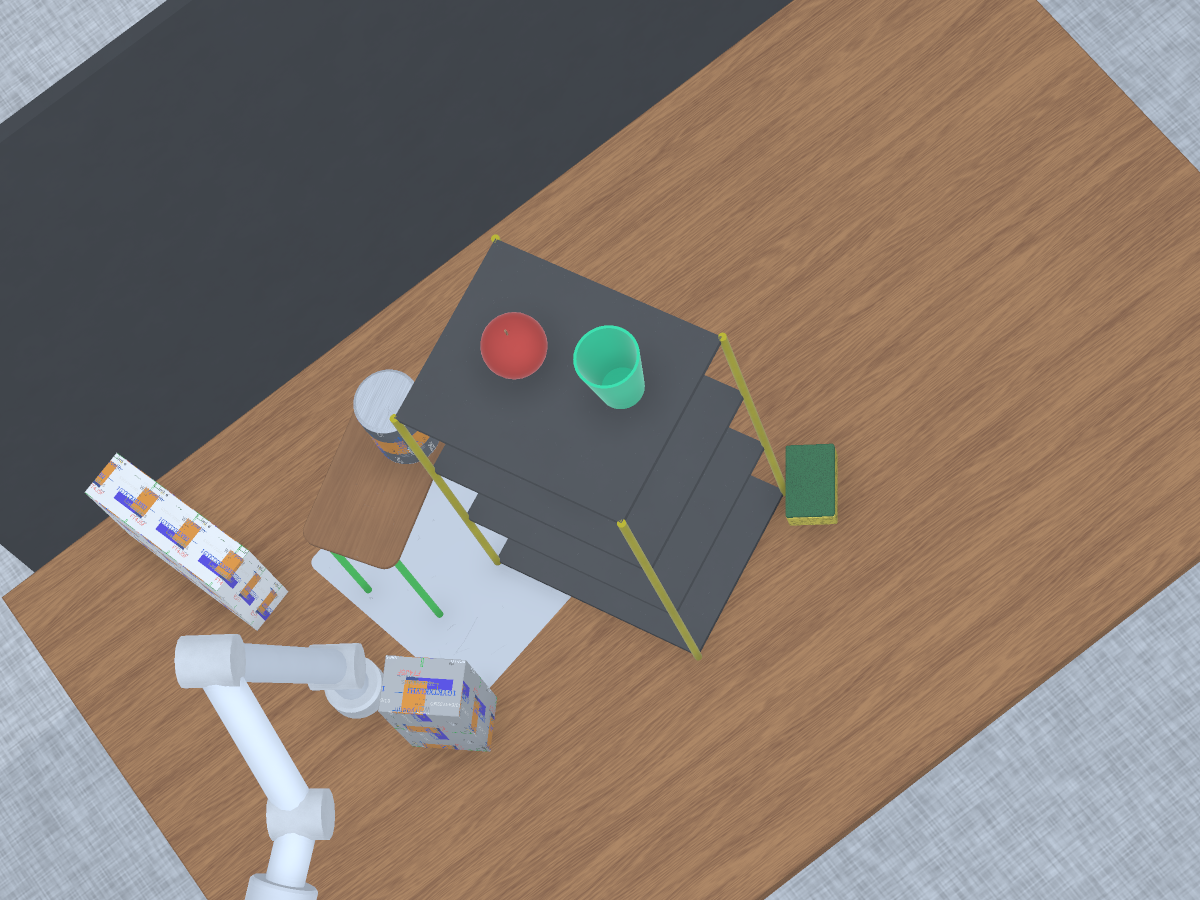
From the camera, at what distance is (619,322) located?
3.132m

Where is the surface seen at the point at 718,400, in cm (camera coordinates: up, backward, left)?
(5.3, -325.8, -12.7)

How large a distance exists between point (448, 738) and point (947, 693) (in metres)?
0.569

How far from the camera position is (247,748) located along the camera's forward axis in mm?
3037

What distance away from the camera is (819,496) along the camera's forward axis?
3.515 m

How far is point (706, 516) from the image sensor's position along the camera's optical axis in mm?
3389

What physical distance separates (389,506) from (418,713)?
0.232 m

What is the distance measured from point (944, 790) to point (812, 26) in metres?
1.203

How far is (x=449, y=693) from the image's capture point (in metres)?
3.384

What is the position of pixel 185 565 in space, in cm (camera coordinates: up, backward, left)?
(-13.2, -349.4, 47.5)

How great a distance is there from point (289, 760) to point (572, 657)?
56.4 cm

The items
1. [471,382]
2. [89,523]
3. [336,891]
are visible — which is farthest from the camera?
[89,523]

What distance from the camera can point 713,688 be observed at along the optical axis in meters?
3.498

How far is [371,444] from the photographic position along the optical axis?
3419mm

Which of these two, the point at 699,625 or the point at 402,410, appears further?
the point at 699,625

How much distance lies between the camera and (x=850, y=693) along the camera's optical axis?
3466mm

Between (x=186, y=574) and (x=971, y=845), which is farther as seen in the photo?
(x=971, y=845)
